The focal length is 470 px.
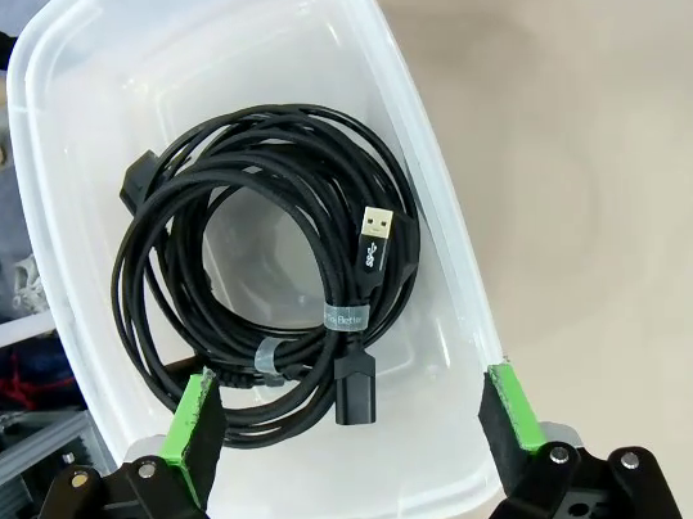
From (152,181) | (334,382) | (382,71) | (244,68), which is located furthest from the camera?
(244,68)

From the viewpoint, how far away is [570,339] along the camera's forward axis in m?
0.284

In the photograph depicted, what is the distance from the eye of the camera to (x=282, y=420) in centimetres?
22.7

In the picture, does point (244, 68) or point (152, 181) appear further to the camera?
point (244, 68)

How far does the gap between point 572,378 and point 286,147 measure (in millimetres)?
237

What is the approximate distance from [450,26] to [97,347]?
0.966ft

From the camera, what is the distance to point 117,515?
0.087 metres

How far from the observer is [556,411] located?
0.954ft

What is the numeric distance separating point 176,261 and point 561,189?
0.780ft

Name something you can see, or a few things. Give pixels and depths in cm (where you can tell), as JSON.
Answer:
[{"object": "cables", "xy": [266, 270]}, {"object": "clear plastic bin", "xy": [439, 222]}, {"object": "pale band", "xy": [349, 317]}, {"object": "gold-tipped USB plug", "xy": [377, 234], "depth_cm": 22.5}]

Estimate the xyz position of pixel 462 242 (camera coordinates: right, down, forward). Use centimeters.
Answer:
(4.8, -0.7, 18.9)

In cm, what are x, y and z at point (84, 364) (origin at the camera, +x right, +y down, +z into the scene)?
(-14.4, 5.7, 22.5)

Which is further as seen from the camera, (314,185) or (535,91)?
(535,91)

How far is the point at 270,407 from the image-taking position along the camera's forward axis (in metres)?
0.223

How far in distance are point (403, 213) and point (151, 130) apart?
194 mm

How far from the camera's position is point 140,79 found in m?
0.301

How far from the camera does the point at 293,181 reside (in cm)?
22.1

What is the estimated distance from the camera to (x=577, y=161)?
271 millimetres
